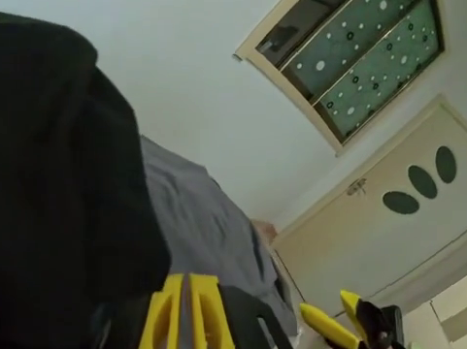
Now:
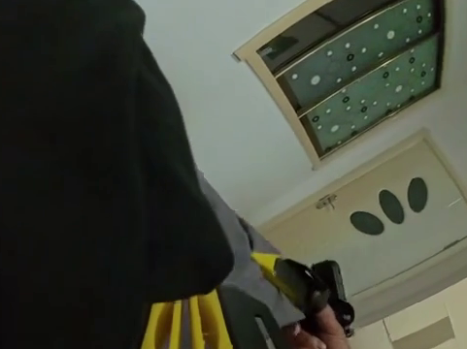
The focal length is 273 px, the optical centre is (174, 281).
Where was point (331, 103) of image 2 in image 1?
[342, 86]
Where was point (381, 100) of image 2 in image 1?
[390, 73]
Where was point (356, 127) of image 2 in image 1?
[372, 106]
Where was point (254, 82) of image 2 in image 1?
[261, 79]
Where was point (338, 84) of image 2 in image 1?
[344, 66]
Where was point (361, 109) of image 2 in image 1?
[373, 86]
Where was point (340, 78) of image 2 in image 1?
[345, 58]
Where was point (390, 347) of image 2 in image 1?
[440, 329]
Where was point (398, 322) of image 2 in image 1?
[445, 301]
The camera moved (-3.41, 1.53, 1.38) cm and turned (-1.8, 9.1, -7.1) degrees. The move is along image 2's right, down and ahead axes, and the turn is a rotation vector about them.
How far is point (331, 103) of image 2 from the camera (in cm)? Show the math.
Same point in image 1: (342, 86)
Lens distortion: too large to triangulate
Depth ≈ 175.6 cm
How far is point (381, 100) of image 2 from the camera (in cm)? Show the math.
Same point in image 1: (390, 73)
Lens distortion: too large to triangulate
Depth ≈ 170.0 cm
